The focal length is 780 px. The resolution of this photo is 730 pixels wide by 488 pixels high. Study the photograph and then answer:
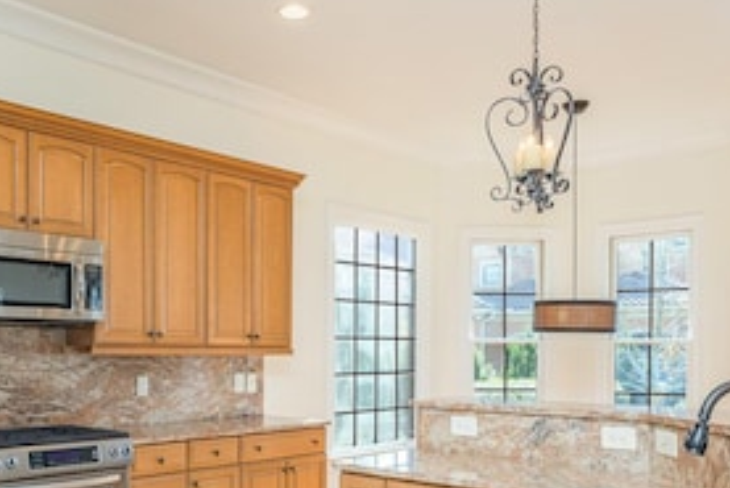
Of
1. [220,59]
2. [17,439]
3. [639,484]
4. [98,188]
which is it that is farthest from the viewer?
[220,59]

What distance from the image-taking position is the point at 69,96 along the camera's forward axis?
13.6ft

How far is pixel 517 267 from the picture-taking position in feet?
22.4

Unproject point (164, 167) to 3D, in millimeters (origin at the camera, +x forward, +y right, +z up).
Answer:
(4248, -1110, 406)

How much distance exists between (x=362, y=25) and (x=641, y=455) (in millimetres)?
2517

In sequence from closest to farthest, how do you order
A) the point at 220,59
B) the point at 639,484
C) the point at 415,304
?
1. the point at 639,484
2. the point at 220,59
3. the point at 415,304

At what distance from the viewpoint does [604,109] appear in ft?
18.7

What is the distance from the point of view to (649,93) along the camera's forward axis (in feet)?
17.7

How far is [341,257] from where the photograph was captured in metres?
5.81

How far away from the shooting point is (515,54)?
463 cm

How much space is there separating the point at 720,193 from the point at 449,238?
6.63 ft

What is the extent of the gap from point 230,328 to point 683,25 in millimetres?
2870

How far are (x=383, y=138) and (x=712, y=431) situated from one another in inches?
158

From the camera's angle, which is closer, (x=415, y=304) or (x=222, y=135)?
(x=222, y=135)

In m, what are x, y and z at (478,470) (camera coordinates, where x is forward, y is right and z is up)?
(2.88, 0.42, -0.85)

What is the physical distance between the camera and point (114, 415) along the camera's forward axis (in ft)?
13.6

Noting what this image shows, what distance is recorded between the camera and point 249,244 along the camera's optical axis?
4676 mm

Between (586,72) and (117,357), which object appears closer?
(117,357)

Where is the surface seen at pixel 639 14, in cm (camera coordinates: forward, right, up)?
(418, 132, 110)

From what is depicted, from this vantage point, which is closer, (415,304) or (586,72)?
(586,72)

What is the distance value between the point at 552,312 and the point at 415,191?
1565mm

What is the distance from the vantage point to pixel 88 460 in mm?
3340

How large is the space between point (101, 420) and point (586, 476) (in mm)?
2578
